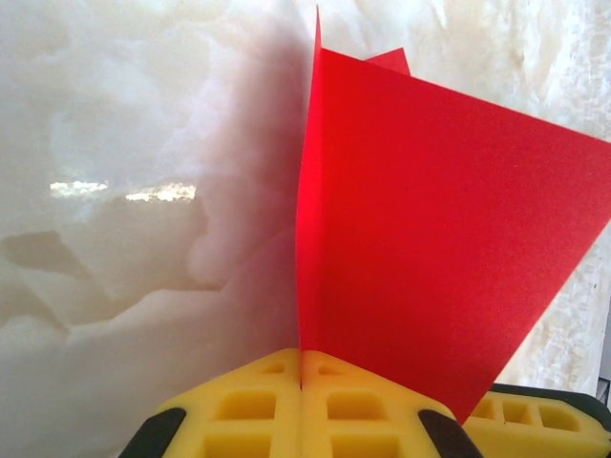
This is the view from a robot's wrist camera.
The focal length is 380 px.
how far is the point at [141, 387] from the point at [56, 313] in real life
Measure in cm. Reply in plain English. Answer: Straight line: 2.6 centimetres.
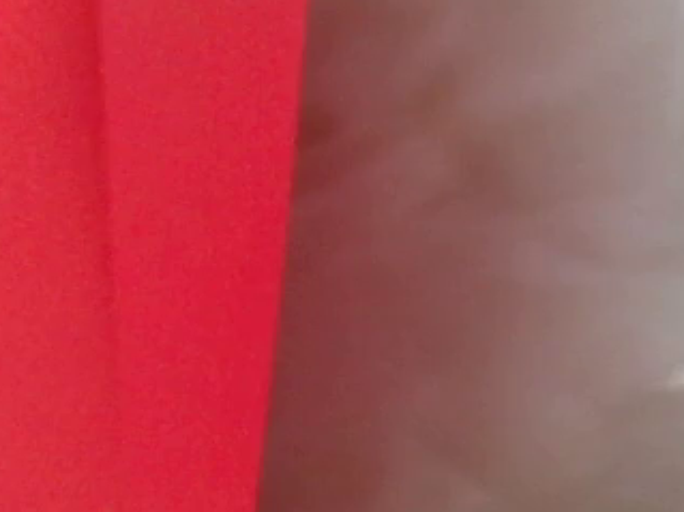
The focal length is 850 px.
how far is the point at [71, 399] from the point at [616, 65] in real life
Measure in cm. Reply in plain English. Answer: Straight line: 10.3 centimetres.
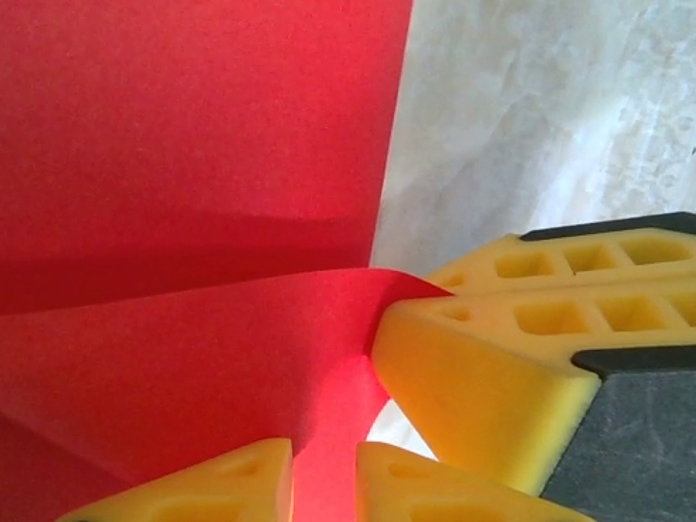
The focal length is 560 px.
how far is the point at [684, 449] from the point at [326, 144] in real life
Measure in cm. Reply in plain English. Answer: Straight line: 7.1 centimetres.
